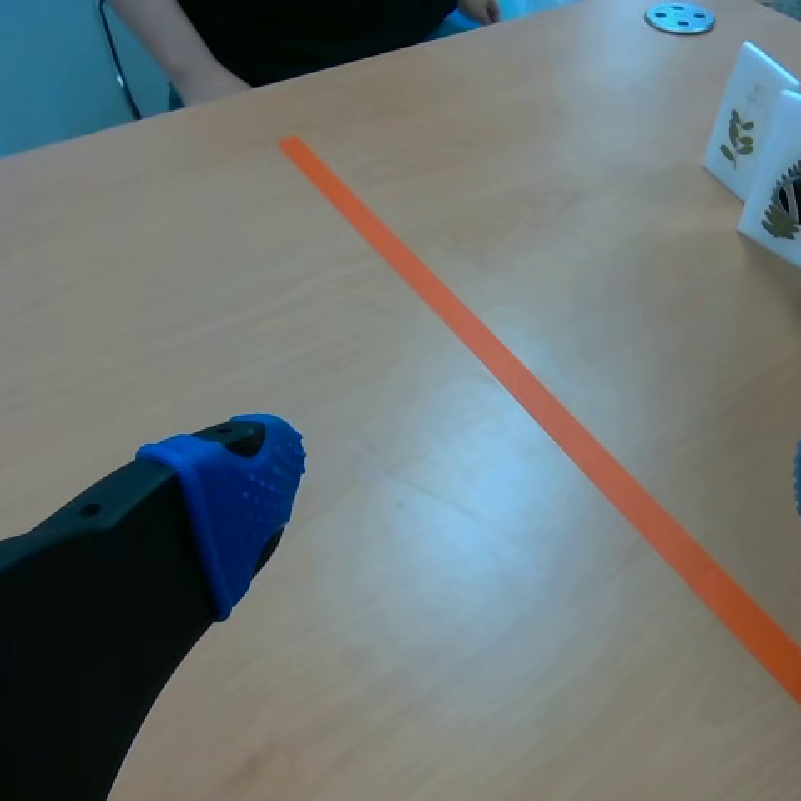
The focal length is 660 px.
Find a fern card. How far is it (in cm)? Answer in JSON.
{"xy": [738, 134], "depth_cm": 49.5}
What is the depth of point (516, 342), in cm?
40.7
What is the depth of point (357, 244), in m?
0.46
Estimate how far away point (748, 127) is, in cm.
48.6
